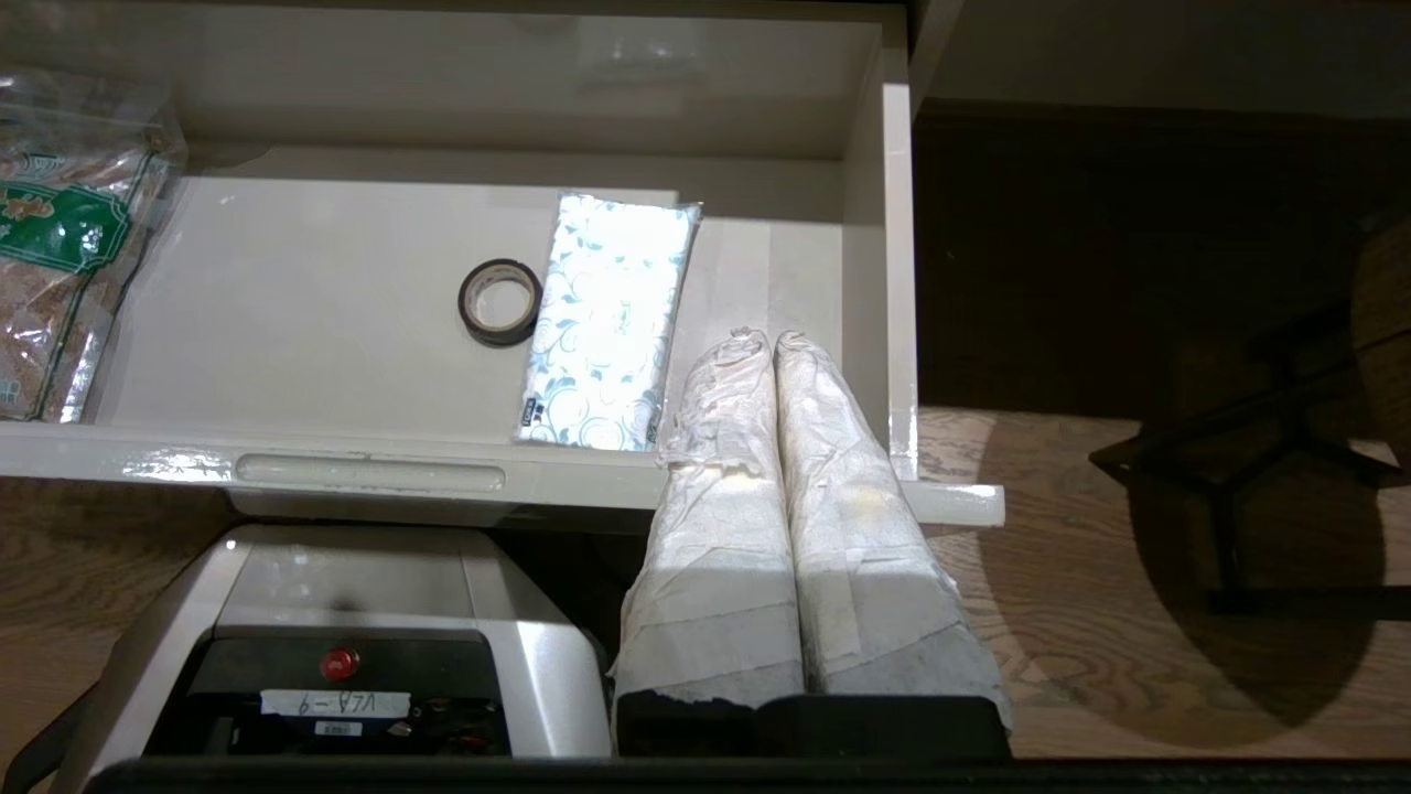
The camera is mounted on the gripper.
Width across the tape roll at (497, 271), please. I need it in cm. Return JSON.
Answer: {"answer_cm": 6}
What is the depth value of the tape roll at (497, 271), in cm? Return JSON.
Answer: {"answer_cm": 55}
